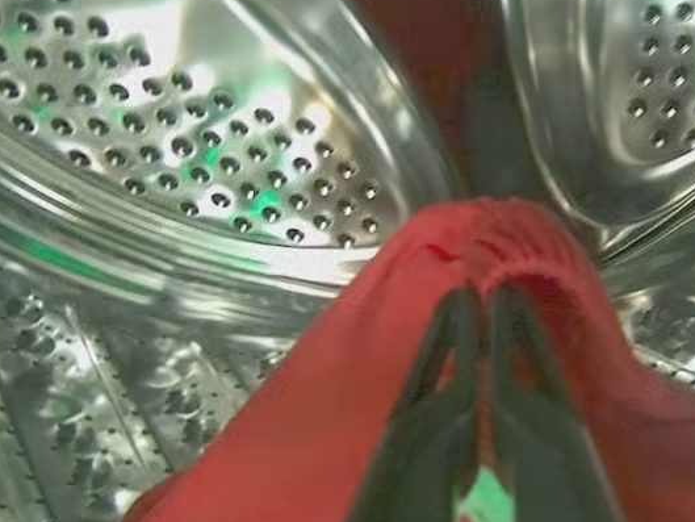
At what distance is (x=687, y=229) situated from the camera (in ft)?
1.012

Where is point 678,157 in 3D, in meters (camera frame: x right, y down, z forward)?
(0.166, -0.054, 0.304)

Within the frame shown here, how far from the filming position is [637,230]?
0.322 m

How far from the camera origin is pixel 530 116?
0.994ft

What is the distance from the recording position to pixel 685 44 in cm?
27.8

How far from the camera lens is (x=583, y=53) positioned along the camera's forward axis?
0.284 meters

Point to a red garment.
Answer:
[279, 508]

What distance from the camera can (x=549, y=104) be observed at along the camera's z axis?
0.982ft

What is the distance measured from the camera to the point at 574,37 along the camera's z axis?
280 mm

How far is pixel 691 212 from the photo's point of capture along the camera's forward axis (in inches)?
12.09
